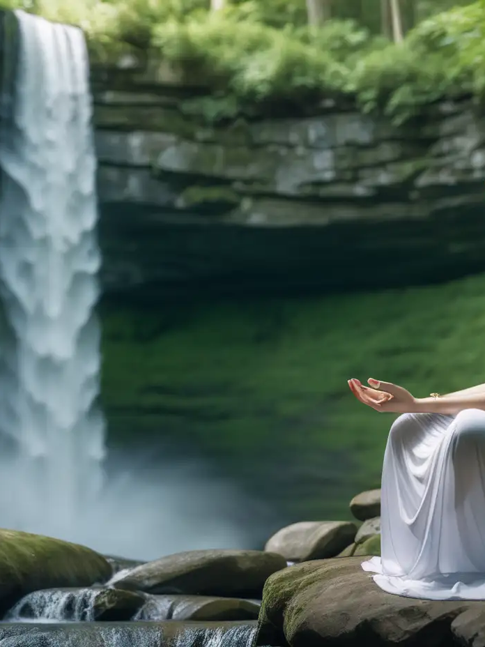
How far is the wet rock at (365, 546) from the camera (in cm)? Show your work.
Edges: (353, 552), (380, 552)
True size ≈ 24.2 cm
Size in pixels = 380 - 353 = 27 px
Focal length ≈ 880 px
Depth = focal length * true size / size in pixels = 880 * 24.2 / 27 = 788.7 cm
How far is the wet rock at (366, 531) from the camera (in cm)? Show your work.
Edges: (379, 516), (355, 542)
True size ≈ 35.1 cm
Size in pixels = sqrt((379 - 355)^2 + (542 - 516)^2) = 35 px
Depth = focal length * true size / size in pixels = 880 * 35.1 / 35 = 882.5 cm
